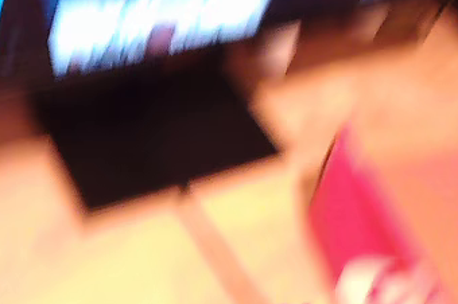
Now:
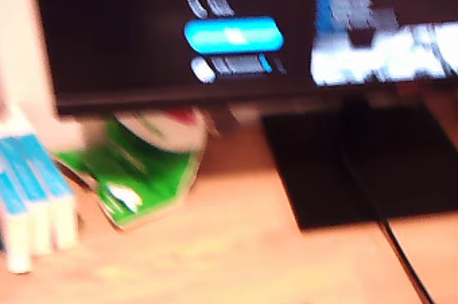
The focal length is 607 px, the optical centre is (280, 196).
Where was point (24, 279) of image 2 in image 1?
out of view
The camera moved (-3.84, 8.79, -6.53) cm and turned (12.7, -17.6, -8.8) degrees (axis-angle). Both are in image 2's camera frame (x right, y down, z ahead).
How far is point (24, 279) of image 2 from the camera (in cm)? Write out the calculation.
In image 1: out of view, so can't triangulate
Depth: about 47.2 cm
